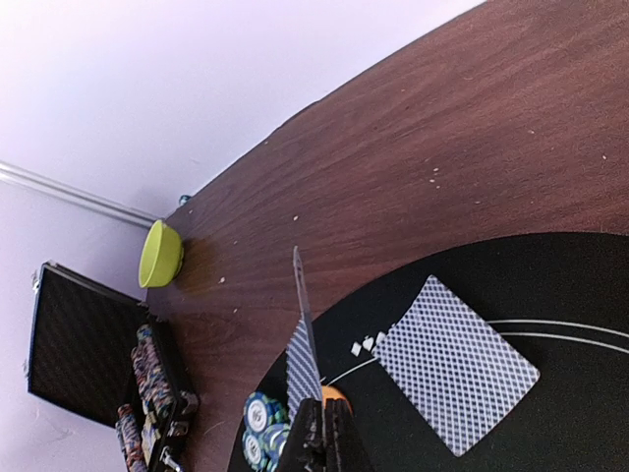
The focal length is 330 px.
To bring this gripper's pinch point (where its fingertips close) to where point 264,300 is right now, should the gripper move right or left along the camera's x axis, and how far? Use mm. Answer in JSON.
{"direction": "left", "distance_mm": 53}

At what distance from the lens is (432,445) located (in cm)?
15.1

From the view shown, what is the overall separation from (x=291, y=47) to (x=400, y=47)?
0.106m

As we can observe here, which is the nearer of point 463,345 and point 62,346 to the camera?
point 463,345

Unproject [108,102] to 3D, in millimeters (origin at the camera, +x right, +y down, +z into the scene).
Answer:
(-284, -176, 365)

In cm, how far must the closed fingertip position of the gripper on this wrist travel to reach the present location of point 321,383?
14.1

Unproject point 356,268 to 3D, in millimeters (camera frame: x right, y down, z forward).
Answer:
(26, 25, 237)

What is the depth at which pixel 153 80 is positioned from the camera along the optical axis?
33.5 centimetres

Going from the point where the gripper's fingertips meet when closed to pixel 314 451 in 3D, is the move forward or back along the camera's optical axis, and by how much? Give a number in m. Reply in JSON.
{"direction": "back", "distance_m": 0.027}

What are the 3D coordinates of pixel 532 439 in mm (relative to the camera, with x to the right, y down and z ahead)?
(102, 98, 116)

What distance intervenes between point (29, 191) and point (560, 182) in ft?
2.835

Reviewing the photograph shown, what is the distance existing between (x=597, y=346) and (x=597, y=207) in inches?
2.67

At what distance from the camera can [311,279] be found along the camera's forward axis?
0.269 m

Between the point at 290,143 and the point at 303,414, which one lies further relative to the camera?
the point at 290,143

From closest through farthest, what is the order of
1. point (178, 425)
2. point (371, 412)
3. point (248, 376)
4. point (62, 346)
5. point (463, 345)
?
point (463, 345) → point (371, 412) → point (248, 376) → point (178, 425) → point (62, 346)

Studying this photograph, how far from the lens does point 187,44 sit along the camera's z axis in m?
0.289

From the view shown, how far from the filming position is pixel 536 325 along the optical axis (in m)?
0.135

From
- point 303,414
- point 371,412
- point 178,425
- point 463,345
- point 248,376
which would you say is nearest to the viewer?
point 303,414

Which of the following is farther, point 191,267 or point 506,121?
point 191,267

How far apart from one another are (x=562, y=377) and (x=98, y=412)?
726 millimetres

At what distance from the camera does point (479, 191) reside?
18.2 cm

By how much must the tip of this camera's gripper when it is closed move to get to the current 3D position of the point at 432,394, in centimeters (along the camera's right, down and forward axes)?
(6.1, 3.4, 6.9)

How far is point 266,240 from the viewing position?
13.28 inches

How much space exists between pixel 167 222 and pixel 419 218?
22.79 inches

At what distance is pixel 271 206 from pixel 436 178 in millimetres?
190

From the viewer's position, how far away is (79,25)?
0.245 m

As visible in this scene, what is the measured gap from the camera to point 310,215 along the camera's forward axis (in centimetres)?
29.5
